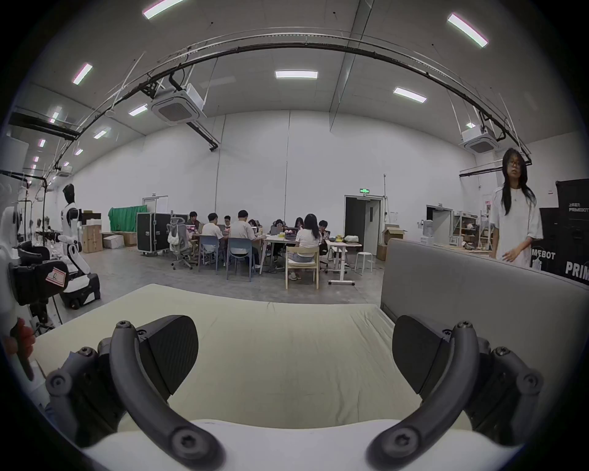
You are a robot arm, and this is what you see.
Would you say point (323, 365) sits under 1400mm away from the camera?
Yes
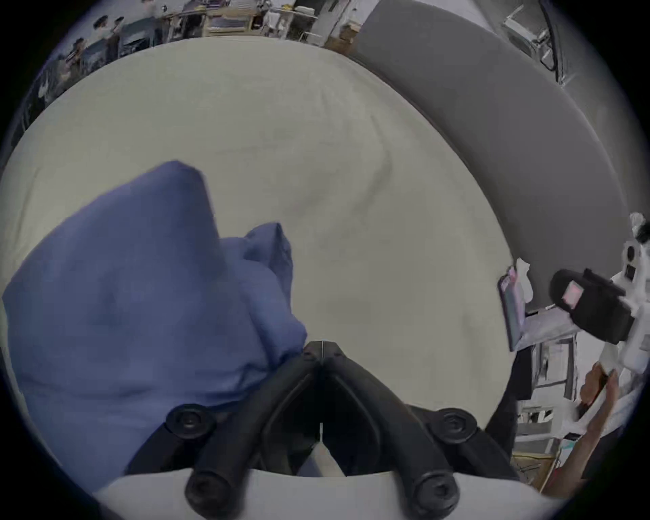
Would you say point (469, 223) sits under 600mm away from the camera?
Yes
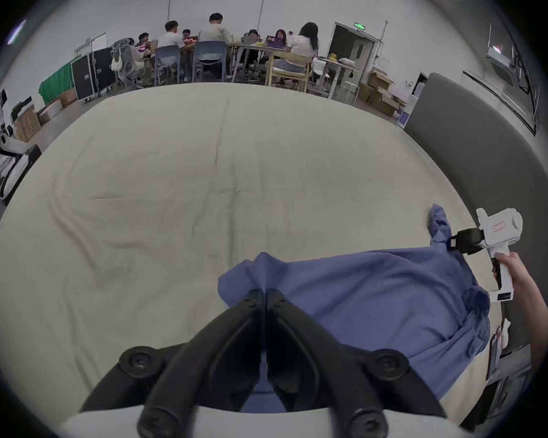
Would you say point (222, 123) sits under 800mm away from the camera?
Yes
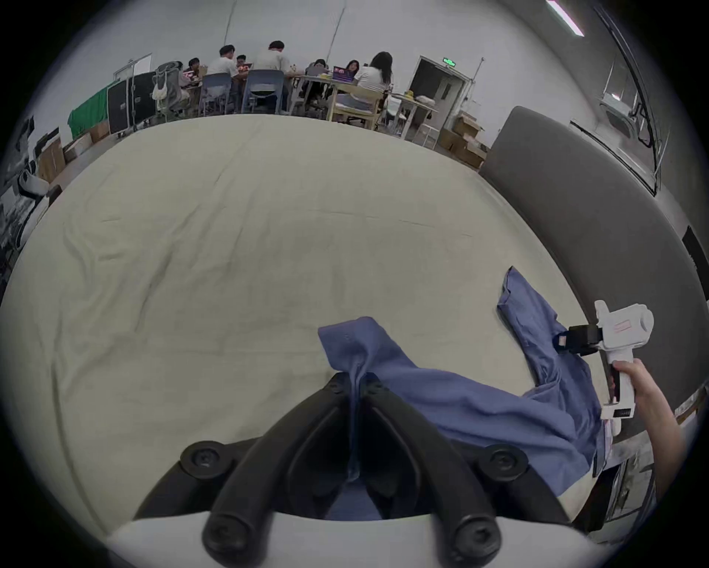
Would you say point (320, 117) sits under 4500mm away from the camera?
Yes
